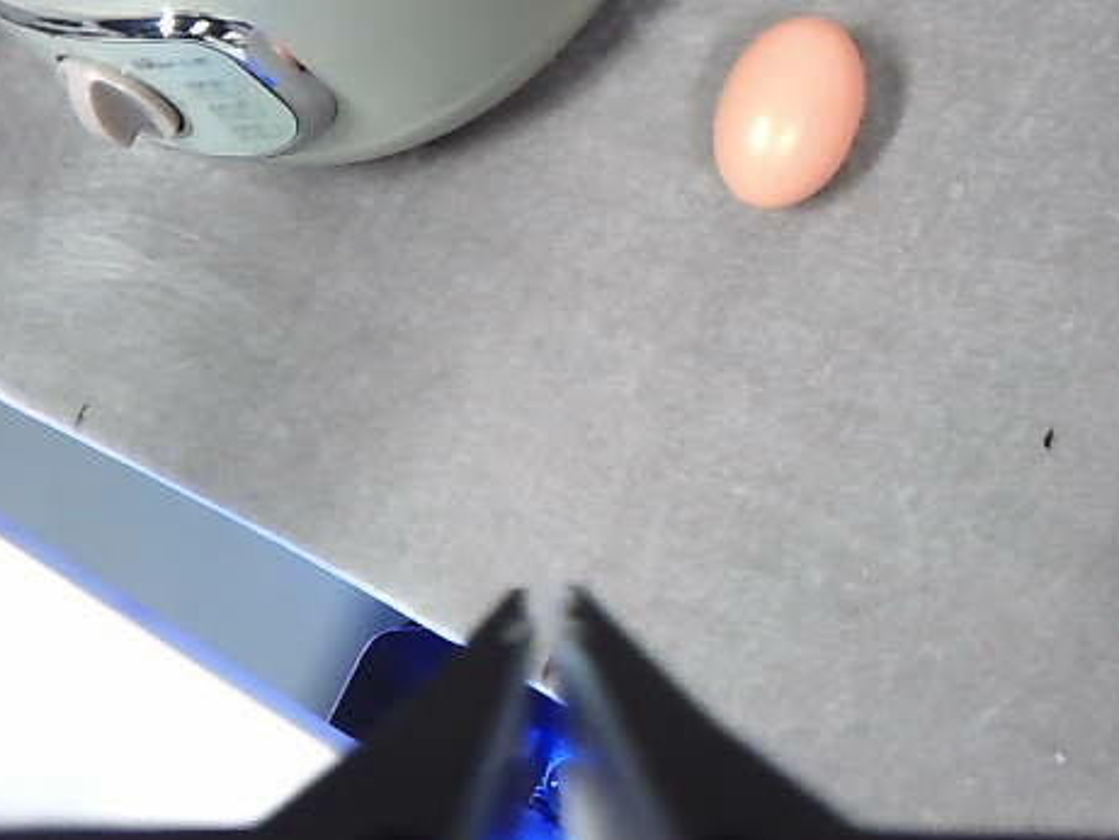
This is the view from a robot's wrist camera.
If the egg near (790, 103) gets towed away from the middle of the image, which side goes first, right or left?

right

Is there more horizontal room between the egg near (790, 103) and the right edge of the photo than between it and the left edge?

no

